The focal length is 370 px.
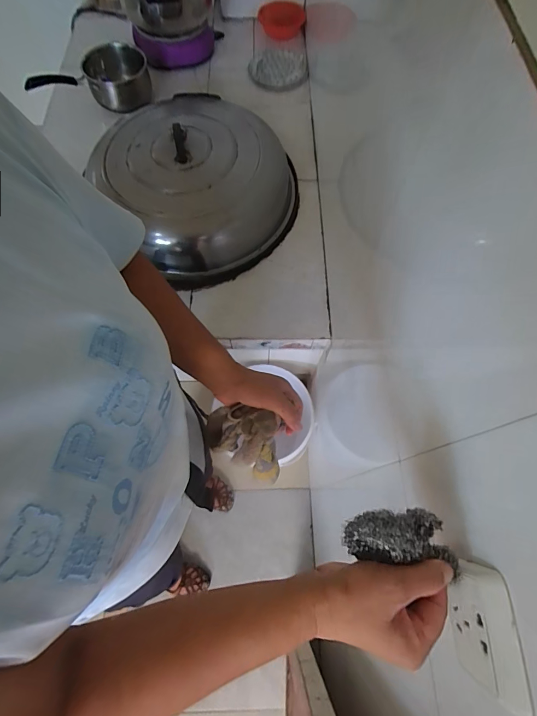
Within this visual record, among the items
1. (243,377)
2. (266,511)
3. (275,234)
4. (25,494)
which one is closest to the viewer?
(25,494)

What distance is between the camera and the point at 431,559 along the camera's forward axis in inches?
11.28

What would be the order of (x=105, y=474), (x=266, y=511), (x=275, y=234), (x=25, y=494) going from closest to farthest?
(x=25, y=494)
(x=105, y=474)
(x=275, y=234)
(x=266, y=511)

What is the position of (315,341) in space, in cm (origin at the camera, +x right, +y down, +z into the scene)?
(11.3, -3.9, 88.6)

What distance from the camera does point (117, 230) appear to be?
38.7 centimetres

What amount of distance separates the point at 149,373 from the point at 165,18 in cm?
117.9

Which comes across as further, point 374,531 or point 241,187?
point 241,187

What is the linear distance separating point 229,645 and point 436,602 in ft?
0.526

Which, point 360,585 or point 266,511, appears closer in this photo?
point 360,585

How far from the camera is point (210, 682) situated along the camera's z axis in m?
0.262

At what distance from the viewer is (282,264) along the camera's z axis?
0.957 m

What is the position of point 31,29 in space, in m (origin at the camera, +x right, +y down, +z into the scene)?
(-0.816, -1.135, 1.261)

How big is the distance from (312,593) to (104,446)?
18.9 cm

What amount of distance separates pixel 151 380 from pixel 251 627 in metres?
0.199

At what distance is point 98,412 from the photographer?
24.6cm

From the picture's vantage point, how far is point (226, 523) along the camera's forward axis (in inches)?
48.17

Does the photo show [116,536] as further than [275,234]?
No

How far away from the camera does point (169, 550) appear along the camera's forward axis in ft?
1.475

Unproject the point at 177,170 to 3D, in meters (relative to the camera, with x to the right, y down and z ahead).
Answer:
(-0.210, -0.435, 0.846)

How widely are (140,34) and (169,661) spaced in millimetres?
1459

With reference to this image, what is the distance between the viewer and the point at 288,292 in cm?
91.4

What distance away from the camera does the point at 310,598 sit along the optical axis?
0.273 metres

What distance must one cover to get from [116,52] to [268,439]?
1.194 meters
